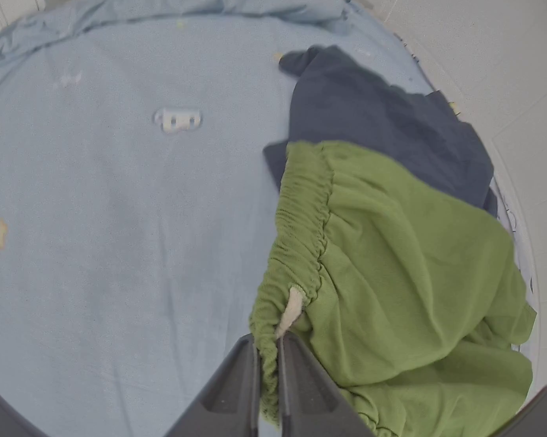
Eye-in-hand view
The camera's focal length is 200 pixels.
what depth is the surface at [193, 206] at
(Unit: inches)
6.2 in
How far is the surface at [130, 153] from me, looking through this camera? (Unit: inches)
6.4 in
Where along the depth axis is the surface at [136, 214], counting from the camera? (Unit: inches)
5.7 in
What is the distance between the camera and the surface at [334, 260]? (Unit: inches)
5.2 in
